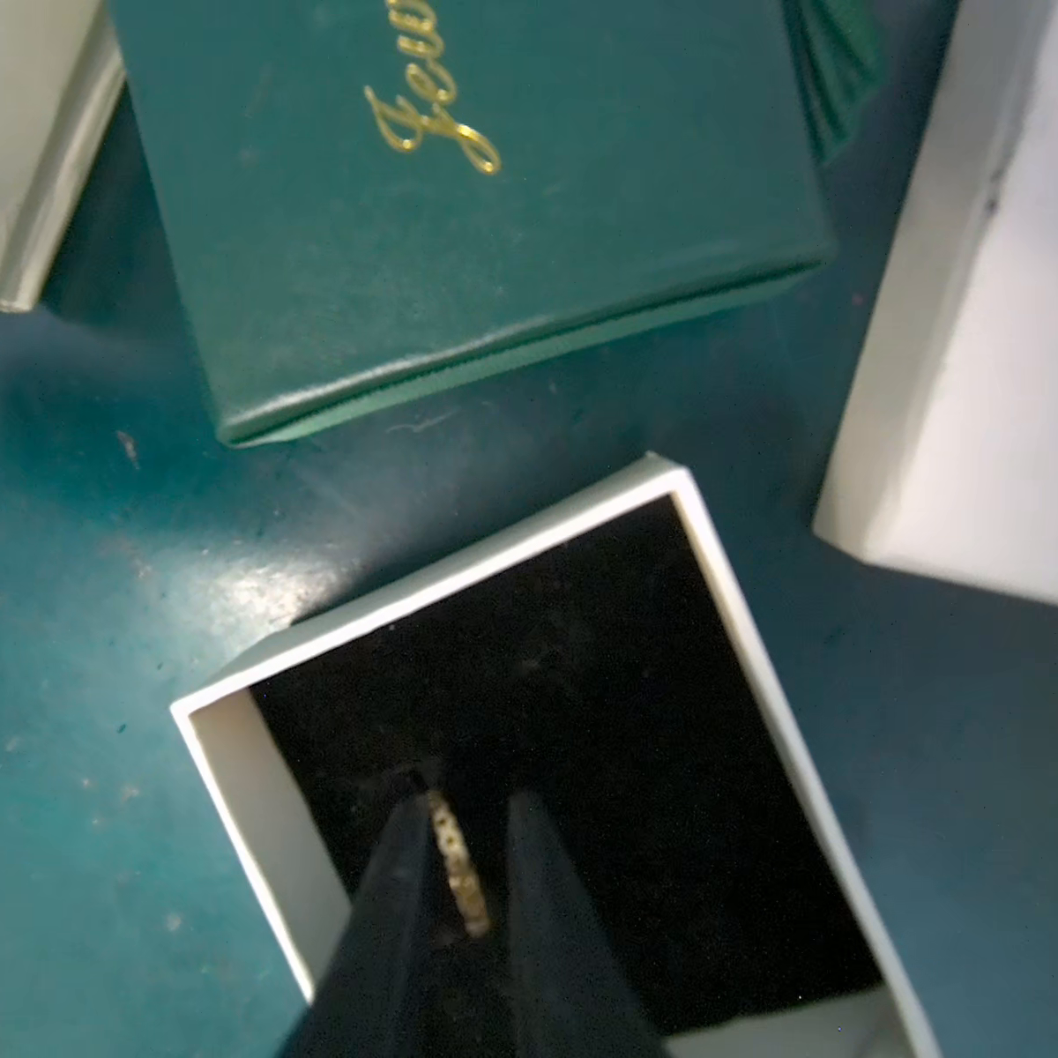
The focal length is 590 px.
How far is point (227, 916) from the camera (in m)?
0.138
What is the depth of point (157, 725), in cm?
13.7
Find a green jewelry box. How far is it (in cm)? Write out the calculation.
Location: (459, 189)
Endpoints: (166, 227), (797, 90)
Size in the image = sqrt((797 - 166)^2 + (227 - 90)^2) = 646 px
Real size: about 8.3 cm
Distance = focal length * real size / size in the image = 590 * 8.3 / 646 = 7.6 cm
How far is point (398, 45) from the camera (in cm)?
7.7
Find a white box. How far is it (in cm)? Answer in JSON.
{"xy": [294, 883], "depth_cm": 9.9}
